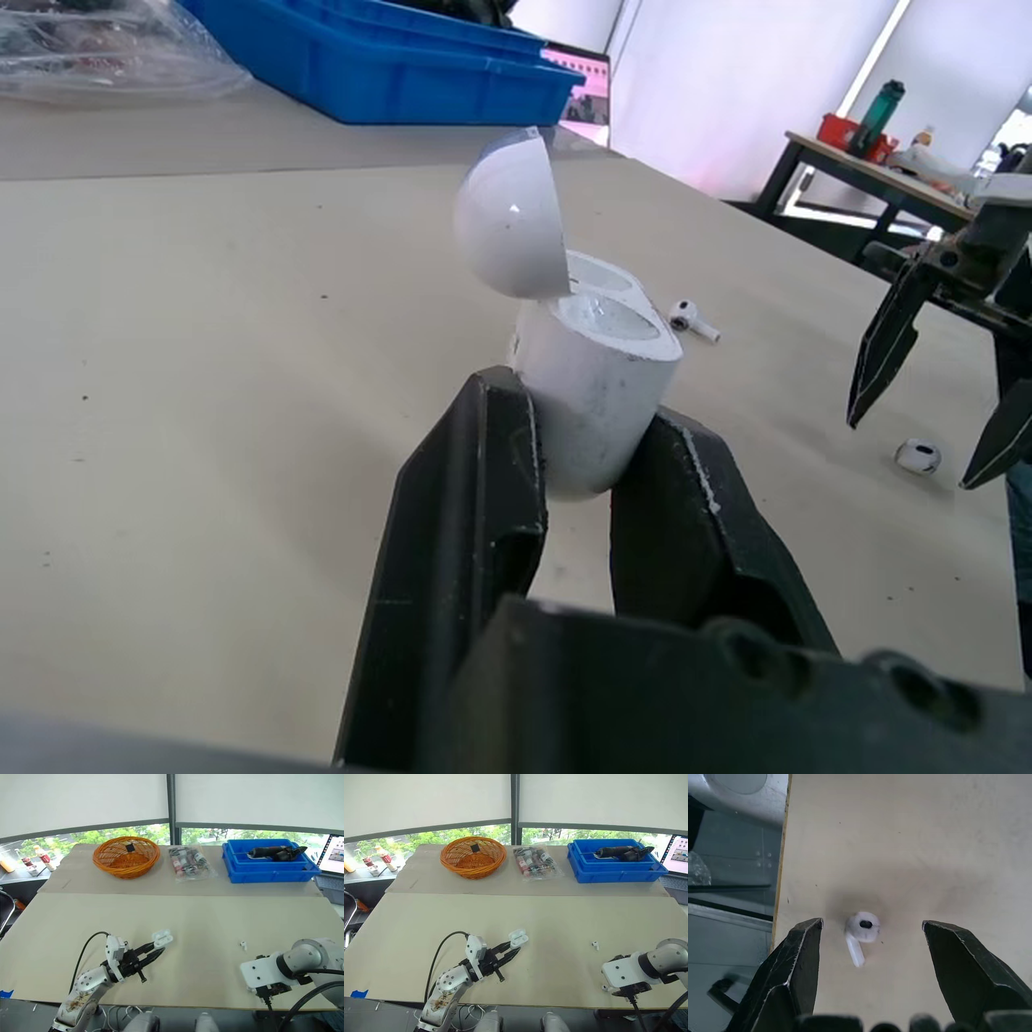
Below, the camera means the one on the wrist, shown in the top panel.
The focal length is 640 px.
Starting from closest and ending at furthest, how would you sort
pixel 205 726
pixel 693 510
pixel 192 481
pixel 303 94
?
1. pixel 693 510
2. pixel 205 726
3. pixel 192 481
4. pixel 303 94

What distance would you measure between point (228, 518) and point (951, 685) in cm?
14.4

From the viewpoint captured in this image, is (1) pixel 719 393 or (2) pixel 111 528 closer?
(2) pixel 111 528

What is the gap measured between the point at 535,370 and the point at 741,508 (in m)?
0.030

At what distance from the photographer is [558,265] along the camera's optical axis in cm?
7.8

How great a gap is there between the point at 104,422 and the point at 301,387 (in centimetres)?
5.3

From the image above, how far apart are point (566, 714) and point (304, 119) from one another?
489 millimetres

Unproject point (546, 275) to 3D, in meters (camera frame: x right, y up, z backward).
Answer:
(0.004, 0.014, -0.079)

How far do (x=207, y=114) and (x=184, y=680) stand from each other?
0.390 metres

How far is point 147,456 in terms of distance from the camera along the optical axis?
16.1 centimetres

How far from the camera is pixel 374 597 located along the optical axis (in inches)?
2.48

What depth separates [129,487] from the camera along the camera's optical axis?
0.152 metres

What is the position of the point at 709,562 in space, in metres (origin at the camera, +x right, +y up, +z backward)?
(0.020, -0.018, -0.065)

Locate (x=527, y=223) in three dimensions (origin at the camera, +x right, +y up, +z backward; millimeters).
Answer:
(1, 19, -75)

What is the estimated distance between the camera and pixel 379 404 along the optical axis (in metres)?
0.201

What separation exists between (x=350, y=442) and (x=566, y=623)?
0.472 ft

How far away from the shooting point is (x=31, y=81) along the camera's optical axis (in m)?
0.319

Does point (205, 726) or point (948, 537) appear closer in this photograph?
point (205, 726)

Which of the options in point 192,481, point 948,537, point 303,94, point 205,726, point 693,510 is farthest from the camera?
point 303,94

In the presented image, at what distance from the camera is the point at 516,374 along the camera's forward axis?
0.284 ft

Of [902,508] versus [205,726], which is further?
[902,508]

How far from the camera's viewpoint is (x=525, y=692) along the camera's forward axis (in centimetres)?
4.5

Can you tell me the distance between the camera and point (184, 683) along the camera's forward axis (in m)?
0.116
